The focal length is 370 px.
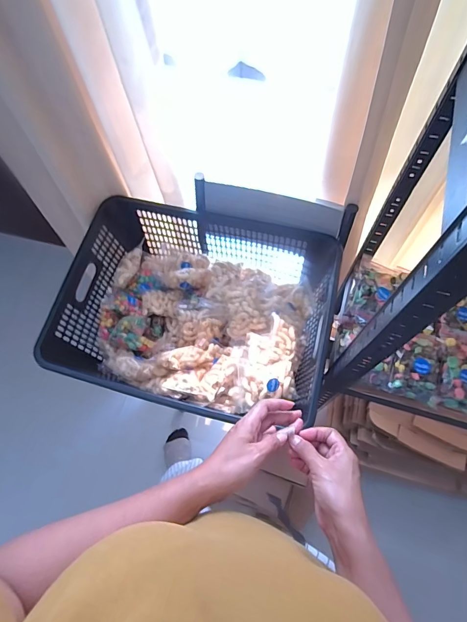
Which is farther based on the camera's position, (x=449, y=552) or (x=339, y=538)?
(x=449, y=552)

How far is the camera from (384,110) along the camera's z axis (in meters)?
0.53

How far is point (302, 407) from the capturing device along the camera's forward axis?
0.78m

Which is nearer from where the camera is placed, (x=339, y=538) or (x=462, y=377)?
(x=339, y=538)

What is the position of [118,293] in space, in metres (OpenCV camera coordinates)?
(-0.275, -0.042, 0.893)

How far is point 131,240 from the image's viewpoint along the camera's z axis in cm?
90.9

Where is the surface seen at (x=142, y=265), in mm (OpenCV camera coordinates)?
(-225, -112, 923)

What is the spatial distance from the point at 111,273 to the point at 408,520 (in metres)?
1.18

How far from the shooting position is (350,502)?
0.39 metres

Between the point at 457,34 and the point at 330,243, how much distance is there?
375 mm

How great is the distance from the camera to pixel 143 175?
79.1cm

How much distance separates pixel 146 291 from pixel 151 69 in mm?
481

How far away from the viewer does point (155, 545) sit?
0.25 metres

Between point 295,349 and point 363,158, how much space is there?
401 mm

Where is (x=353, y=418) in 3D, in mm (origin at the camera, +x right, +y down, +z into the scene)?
(343, 308, 1068)

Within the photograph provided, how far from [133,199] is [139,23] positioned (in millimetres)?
367

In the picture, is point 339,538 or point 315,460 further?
point 315,460

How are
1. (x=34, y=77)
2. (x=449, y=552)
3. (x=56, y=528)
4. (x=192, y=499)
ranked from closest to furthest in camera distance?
(x=56, y=528), (x=192, y=499), (x=34, y=77), (x=449, y=552)

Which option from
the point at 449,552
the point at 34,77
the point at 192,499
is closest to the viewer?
the point at 192,499

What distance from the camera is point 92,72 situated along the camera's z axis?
0.57 meters

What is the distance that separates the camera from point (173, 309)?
2.959 feet

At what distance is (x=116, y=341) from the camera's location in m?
0.86

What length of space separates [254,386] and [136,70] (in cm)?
57.7
